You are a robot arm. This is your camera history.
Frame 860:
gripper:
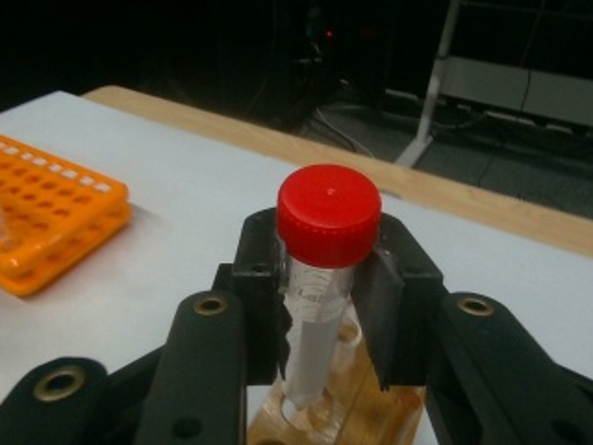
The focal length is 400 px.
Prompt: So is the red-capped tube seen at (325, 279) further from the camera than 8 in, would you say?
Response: Nope

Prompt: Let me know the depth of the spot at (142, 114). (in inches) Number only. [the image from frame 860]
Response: 24.5

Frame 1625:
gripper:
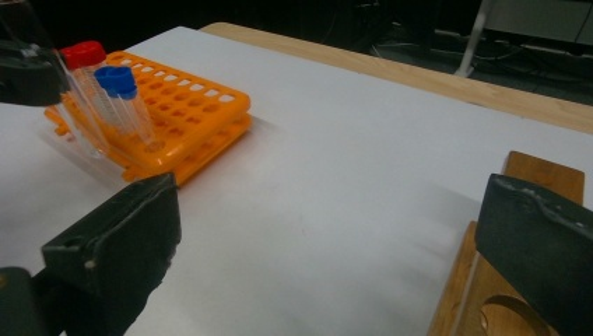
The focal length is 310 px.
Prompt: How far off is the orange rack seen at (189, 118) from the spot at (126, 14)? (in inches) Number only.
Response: 38.9

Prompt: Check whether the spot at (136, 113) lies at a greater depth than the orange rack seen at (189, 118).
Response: Nope

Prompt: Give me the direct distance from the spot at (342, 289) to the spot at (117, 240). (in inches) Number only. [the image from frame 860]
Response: 13.3

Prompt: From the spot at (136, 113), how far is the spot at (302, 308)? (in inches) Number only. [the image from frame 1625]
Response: 7.4

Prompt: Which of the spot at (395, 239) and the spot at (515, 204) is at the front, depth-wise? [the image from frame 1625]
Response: spot at (515, 204)

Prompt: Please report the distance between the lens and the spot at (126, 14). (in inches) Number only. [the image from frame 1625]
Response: 40.1

